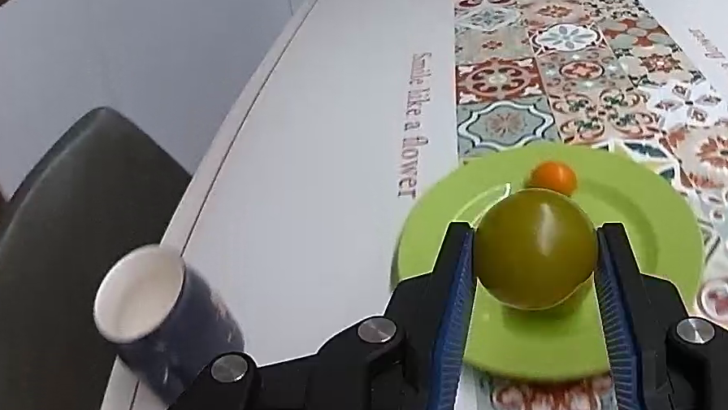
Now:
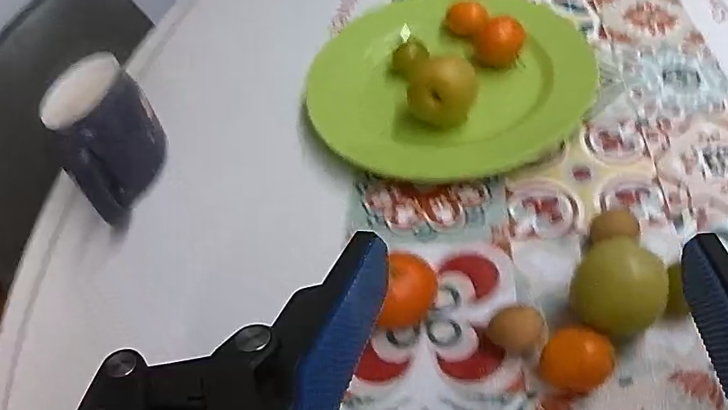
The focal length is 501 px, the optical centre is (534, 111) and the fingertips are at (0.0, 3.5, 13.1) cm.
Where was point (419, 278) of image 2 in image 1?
out of view
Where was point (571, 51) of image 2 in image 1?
[667, 209]
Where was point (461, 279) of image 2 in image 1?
out of view
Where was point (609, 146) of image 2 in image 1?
[722, 308]
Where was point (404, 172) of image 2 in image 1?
[533, 370]
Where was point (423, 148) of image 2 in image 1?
[545, 339]
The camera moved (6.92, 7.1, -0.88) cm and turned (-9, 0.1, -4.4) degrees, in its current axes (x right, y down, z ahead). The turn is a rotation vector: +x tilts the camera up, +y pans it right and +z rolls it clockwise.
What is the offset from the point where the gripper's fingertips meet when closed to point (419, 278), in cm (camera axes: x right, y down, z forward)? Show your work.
In image 1: out of view, so can't triangulate
Estimated depth: about 23.1 cm
Right of the camera: about -5.6 cm
Down from the camera: about 8.2 cm
Offset = (right, down, depth) - fingertips = (-5.6, 8.2, 23.1) - (0.0, 3.5, 13.1) = (-5.6, 4.7, 10.0) cm
Between the fingers? no
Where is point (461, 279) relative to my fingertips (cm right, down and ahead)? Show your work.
In image 1: out of view, so can't triangulate
Estimated depth: about 26.2 cm
Right of the camera: about -4.0 cm
Down from the camera: about 9.2 cm
Offset = (right, down, depth) - fingertips = (-4.0, 9.2, 26.2) - (0.0, 3.5, 13.1) = (-4.0, 5.7, 13.1) cm
Between the fingers? no
